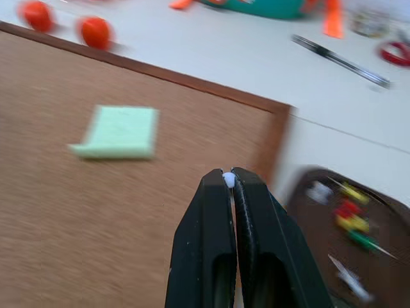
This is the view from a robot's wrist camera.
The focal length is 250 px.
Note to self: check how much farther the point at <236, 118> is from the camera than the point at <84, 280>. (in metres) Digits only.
0.10
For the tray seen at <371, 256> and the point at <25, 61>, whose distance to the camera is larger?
point at <25, 61>
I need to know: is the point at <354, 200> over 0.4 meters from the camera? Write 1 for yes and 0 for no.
0
